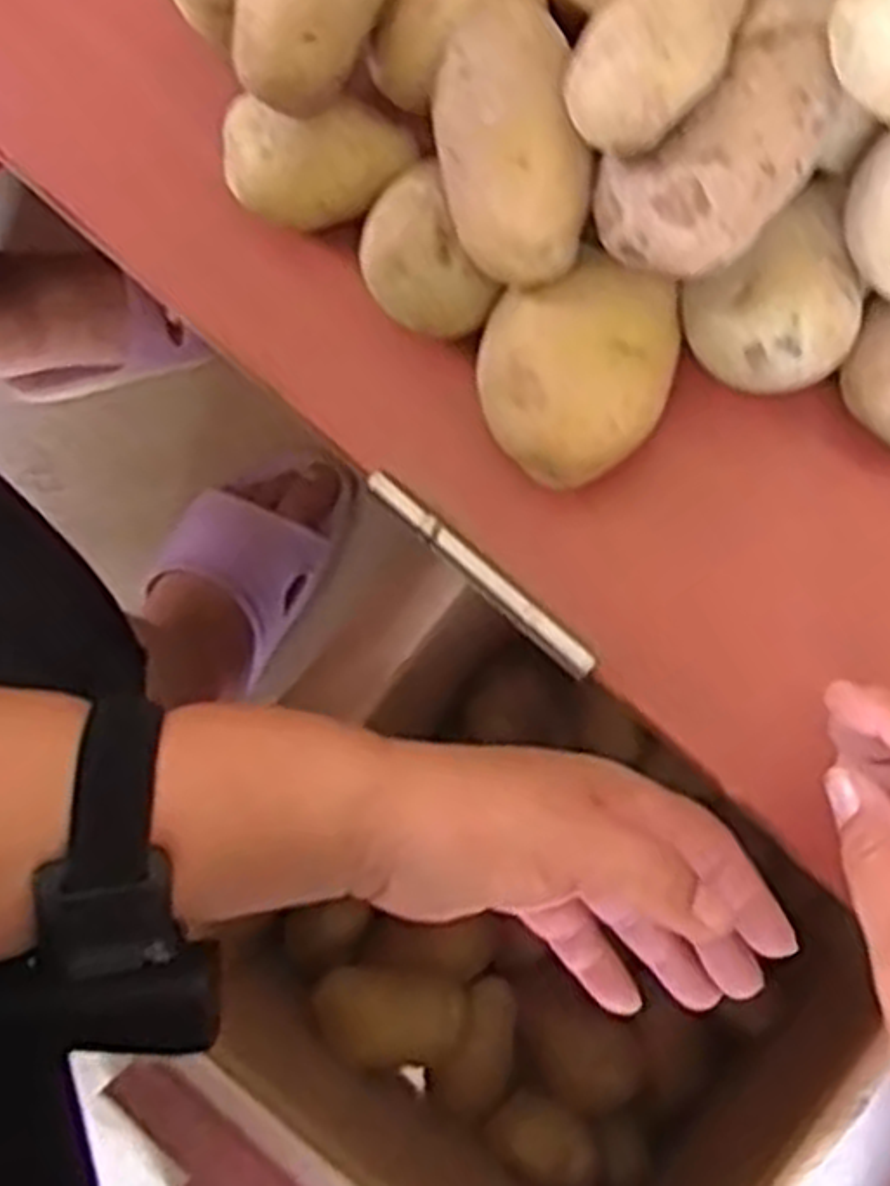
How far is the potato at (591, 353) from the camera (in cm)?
42.4
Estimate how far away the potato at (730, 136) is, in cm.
38.7
